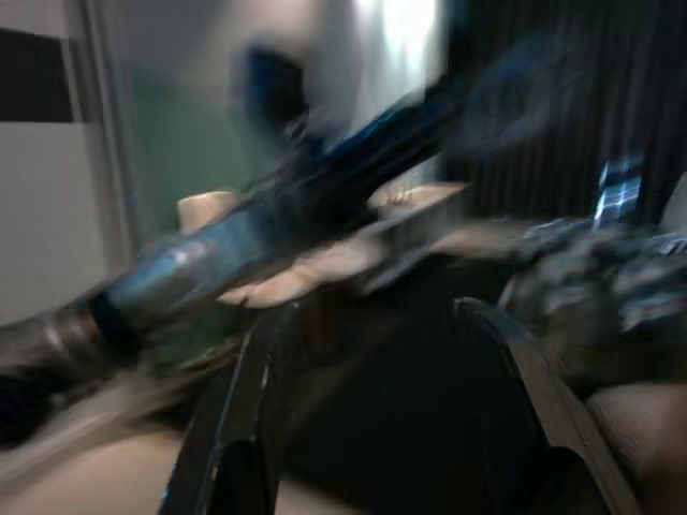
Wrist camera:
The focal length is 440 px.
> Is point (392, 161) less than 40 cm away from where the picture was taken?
Yep
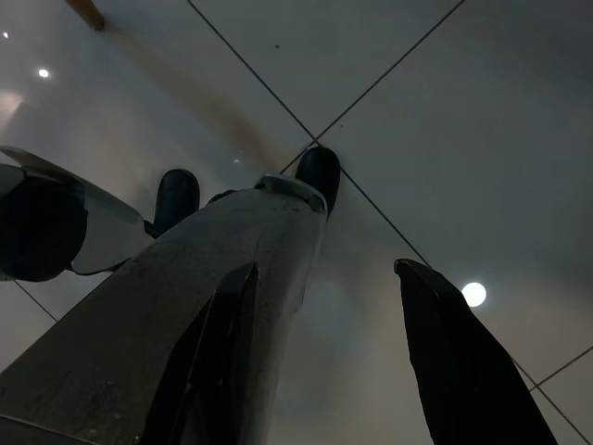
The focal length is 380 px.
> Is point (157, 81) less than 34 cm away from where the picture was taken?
Nope
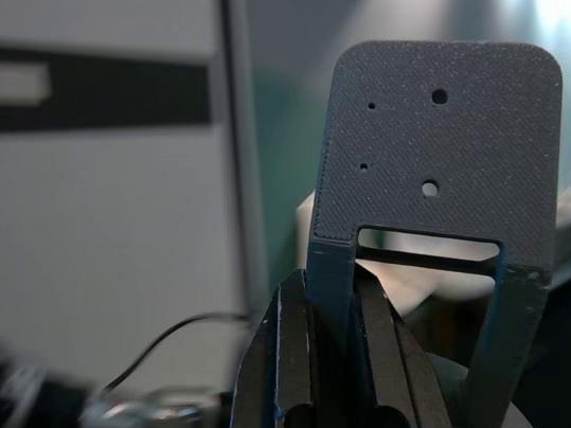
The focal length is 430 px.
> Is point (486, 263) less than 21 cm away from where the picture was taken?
Yep
